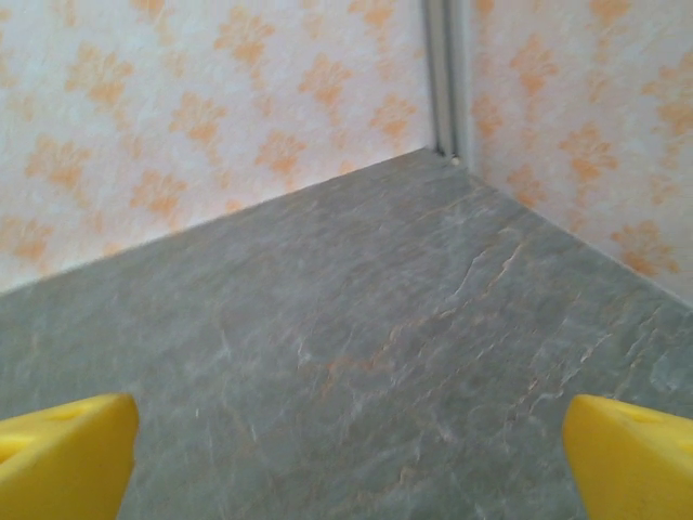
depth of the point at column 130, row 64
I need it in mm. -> The range from the camera to the point at column 130, row 64 is 400 millimeters.
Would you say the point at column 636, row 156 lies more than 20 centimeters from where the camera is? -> Yes
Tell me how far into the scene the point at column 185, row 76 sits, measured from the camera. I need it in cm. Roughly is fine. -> Looking through the camera, the point at column 185, row 76 is about 42 centimeters away.
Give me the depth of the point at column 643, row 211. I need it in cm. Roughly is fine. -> Along the camera's viewing axis, the point at column 643, row 211 is 33 centimeters out.
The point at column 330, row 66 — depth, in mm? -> In this image, the depth of the point at column 330, row 66 is roughly 462 millimeters.
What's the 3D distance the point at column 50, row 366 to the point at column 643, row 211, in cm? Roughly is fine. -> Measured point to point, the point at column 50, row 366 and the point at column 643, row 211 are 47 centimeters apart.
